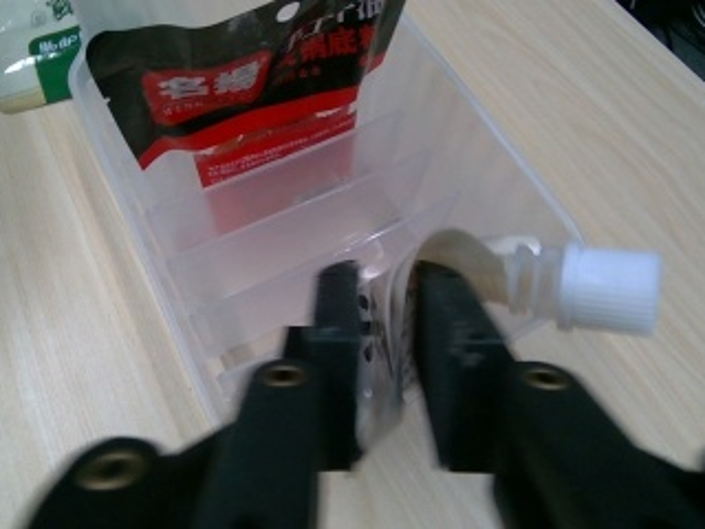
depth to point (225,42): 14.1 cm
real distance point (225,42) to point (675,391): 26.6 cm
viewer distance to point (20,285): 23.9 cm
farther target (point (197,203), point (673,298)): point (673,298)
